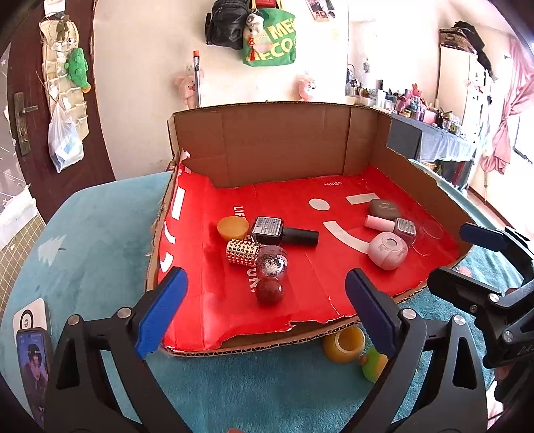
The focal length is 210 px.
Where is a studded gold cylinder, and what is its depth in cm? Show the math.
Pixel: (243, 252)
Edge pixels: (226, 248), (257, 255)
Apparent size = sqrt((257 - 226)**2 + (255 - 248)**2) = 32 px
Real size ~ 3.2 cm
Distance from the camera = focal length * real size / apparent size = 210 * 3.2 / 32 = 21.0 cm
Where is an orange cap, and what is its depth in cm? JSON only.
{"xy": [233, 227], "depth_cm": 23.4}
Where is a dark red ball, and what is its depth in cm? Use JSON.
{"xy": [269, 290], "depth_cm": 16.6}
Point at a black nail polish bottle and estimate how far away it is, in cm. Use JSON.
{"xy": [282, 231], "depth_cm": 22.7}
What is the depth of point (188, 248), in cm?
19.7
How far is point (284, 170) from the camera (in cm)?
34.0
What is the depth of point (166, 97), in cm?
101.0
